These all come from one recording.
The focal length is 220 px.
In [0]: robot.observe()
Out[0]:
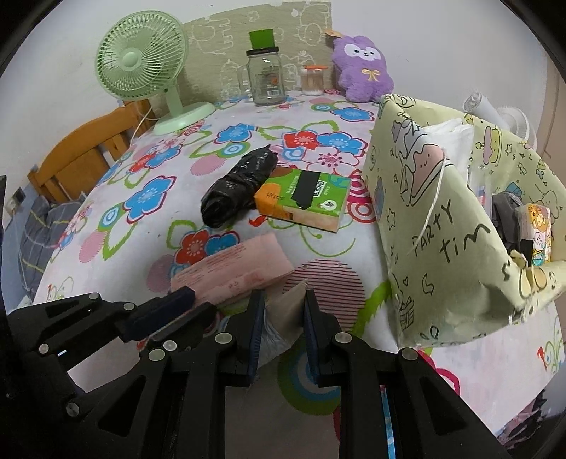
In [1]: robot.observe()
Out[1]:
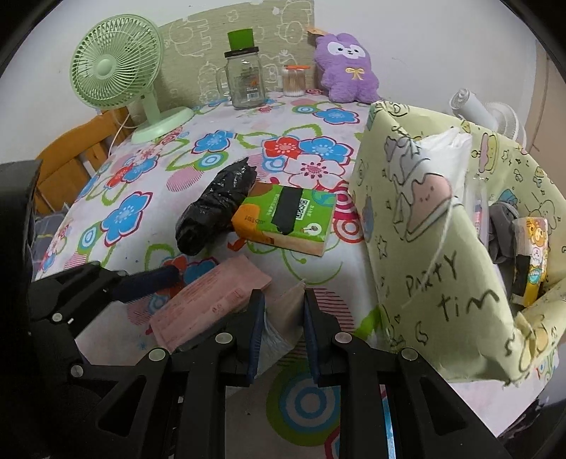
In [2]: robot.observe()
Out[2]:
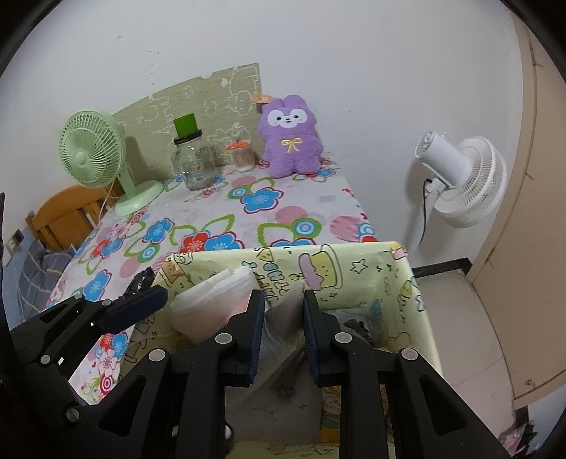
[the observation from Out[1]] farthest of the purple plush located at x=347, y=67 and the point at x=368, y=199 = The purple plush located at x=347, y=67
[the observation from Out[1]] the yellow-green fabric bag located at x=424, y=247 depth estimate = 0.068 metres
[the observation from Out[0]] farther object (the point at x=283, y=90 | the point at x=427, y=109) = The point at x=283, y=90
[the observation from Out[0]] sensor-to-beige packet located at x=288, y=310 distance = 0.113 metres
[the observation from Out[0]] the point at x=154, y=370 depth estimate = 0.057 metres
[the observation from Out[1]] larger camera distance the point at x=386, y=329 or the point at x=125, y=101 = The point at x=125, y=101
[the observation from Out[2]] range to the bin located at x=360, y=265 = 0.161 metres
